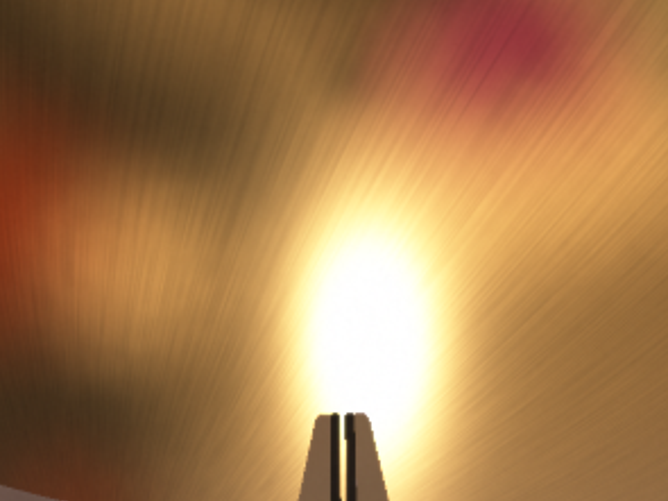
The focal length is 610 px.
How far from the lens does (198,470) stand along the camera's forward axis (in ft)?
1.00

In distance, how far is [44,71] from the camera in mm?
123

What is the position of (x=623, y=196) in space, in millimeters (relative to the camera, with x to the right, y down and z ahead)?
(75, -15, 147)

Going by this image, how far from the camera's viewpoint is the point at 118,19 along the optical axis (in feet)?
0.38

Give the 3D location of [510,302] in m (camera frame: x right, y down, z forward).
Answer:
(0.054, 0.016, 0.183)

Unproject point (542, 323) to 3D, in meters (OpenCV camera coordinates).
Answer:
(0.068, 0.023, 0.191)

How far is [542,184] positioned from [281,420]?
15.5cm

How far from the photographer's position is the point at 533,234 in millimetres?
159

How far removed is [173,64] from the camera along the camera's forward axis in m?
0.12

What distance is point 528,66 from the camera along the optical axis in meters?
0.12

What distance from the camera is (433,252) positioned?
0.17m

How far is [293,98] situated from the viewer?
130mm

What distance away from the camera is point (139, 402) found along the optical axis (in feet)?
0.80
